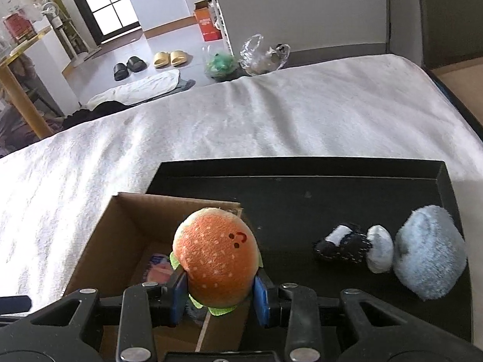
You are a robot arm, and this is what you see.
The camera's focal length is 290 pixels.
<question>I need to know which of the cardboard box seen at (210, 32) and the pale blue fluffy plush seen at (430, 250) is farther from the camera.</question>
<answer>The cardboard box</answer>
<question>Tell me which of the black tray seen at (293, 200) and the orange burger plush seen at (214, 245) sits nearer to the lens.</question>
<answer>The orange burger plush</answer>
<question>Judging by the image, how wide do you think the orange burger plush seen at (214, 245) is?</question>
<answer>3.4 centimetres</answer>
